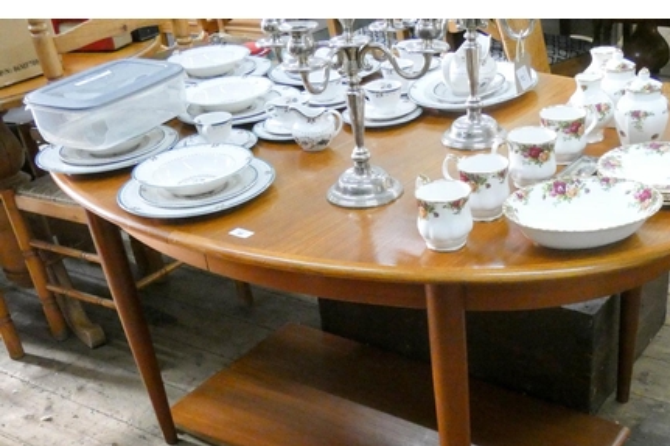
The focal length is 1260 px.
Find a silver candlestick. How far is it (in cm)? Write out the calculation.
Pixel: (353, 69)
Opposite edges: (345, 20), (369, 205)
Size in pixels = √((369 − 345)² + (205 − 20)²) = 187 px
True size ≈ 29.9 cm
Depth = focal length × true size ÷ size in pixels = 1260 × 29.9 ÷ 187 = 201.5 cm
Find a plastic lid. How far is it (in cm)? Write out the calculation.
Pixel: (103, 84)
Opposite edges: (25, 103), (182, 67)
Size in pixels = √((182 − 25)² + (103 − 67)²) = 161 px
True size ≈ 28.6 cm
Depth = focal length × true size ÷ size in pixels = 1260 × 28.6 ÷ 161 = 223.8 cm
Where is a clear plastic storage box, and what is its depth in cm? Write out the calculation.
Pixel: (109, 103)
Opposite edges: (36, 121), (182, 86)
Size in pixels = √((182 − 36)² + (121 − 86)²) = 150 px
True size ≈ 26.4 cm
Depth = focal length × true size ÷ size in pixels = 1260 × 26.4 ÷ 150 = 221.8 cm
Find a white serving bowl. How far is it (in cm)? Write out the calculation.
Pixel: (582, 210)
Opposite edges: (505, 215), (661, 205)
Size in pixels = √((661 − 505)² + (215 − 205)²) = 156 px
True size ≈ 23.2 cm
Depth = focal length × true size ÷ size in pixels = 1260 × 23.2 ÷ 156 = 187.4 cm
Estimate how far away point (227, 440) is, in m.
2.52
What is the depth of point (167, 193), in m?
2.08
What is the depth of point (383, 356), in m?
2.73
